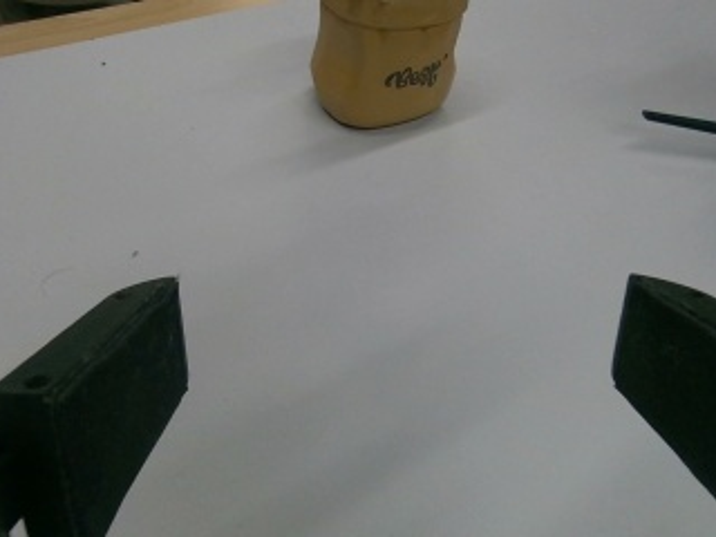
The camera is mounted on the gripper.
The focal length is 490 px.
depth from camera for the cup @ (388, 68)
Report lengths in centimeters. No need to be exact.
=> around 25 cm
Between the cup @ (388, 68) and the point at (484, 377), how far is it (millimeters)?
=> around 163 mm
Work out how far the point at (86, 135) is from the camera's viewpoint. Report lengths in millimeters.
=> around 268 mm
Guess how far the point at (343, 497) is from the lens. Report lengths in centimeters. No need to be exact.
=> around 16 cm
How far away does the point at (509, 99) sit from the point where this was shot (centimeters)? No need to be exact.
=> around 31 cm
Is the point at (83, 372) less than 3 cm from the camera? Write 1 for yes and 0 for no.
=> 0
